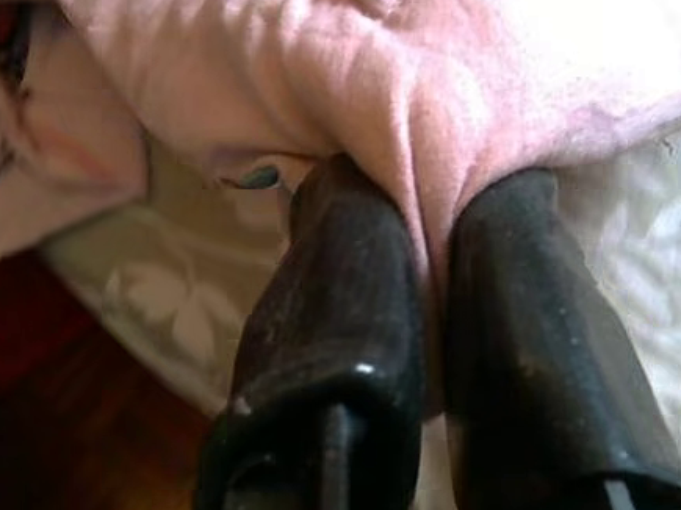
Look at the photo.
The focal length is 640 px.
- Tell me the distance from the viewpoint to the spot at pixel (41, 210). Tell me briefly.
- Looks like 370 millimeters.
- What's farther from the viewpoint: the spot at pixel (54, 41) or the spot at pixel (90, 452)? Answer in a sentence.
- That would be the spot at pixel (90, 452).
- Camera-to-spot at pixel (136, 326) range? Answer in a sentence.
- Its depth is about 374 millimeters.
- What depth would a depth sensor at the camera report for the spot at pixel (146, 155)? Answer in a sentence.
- Its depth is about 373 millimeters.
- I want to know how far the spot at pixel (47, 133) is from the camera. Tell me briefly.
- Looks like 372 millimeters.
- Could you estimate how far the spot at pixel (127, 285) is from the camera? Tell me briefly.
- 375 millimeters.
